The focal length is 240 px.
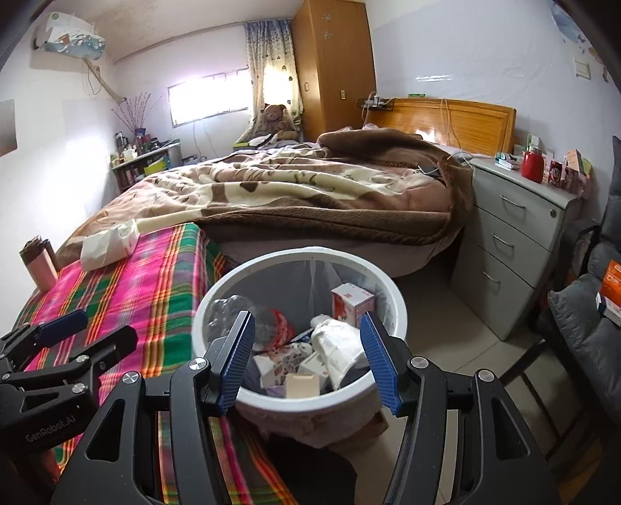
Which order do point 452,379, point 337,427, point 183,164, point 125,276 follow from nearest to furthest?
point 452,379 < point 337,427 < point 125,276 < point 183,164

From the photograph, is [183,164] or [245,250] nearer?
[245,250]

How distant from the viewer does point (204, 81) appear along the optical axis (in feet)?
6.42

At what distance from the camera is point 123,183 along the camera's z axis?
192.6cm

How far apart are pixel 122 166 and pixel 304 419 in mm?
2729

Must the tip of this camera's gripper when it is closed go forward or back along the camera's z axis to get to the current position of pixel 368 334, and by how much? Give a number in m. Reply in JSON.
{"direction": "back", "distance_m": 0.021}

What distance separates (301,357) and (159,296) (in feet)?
0.72

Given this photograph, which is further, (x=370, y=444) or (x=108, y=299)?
(x=370, y=444)

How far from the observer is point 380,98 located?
1.51m

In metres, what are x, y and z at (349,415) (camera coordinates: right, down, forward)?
(0.045, 0.158, 0.201)

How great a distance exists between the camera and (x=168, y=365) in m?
0.20

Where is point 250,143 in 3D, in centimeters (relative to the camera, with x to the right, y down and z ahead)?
(-55.3, -118.1, 221.7)

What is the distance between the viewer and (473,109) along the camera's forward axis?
2.650ft

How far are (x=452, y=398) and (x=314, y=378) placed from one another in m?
0.16

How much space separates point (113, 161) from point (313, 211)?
2.46 metres

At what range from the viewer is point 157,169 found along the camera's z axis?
6.454 feet

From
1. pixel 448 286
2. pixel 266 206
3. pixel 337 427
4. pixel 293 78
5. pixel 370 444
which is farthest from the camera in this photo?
pixel 293 78

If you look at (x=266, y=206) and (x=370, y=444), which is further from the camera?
(x=266, y=206)

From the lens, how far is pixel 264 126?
2.27 meters

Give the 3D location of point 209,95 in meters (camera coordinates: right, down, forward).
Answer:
(-1.061, -1.814, 2.067)

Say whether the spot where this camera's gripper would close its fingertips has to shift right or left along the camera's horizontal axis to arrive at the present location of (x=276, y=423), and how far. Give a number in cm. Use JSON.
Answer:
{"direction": "left", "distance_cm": 2.6}

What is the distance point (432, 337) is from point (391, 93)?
1.85 m

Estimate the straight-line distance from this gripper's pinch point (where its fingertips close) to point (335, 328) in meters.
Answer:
0.13

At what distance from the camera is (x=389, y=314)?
0.26 metres

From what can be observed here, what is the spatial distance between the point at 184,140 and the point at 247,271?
2661mm

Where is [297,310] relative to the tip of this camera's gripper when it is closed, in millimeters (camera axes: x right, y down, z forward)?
(-13, 44, 240)

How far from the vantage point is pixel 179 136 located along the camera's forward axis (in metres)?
2.19
